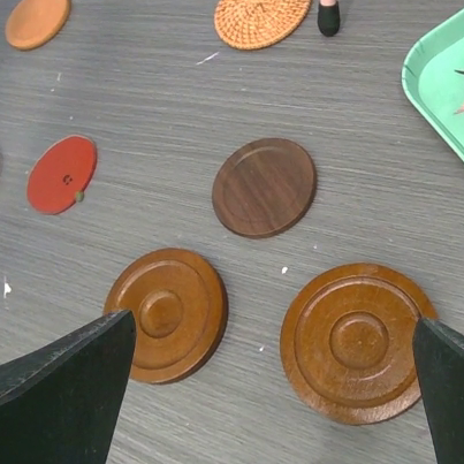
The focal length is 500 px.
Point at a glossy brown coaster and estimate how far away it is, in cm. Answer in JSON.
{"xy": [356, 311], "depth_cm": 34.5}
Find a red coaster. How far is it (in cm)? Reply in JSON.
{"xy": [61, 175], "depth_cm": 49.2}
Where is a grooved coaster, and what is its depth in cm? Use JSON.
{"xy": [257, 17], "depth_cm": 47.2}
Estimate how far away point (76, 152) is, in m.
0.496
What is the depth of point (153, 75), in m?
0.498
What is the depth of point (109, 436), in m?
0.132
